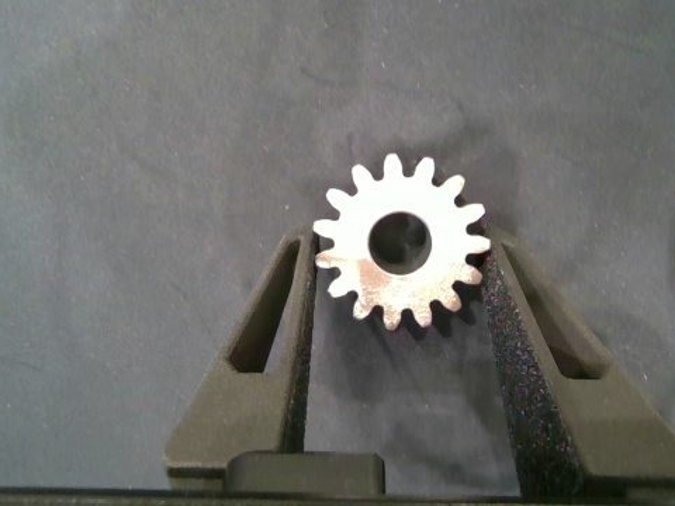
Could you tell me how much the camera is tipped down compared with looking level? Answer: 80°
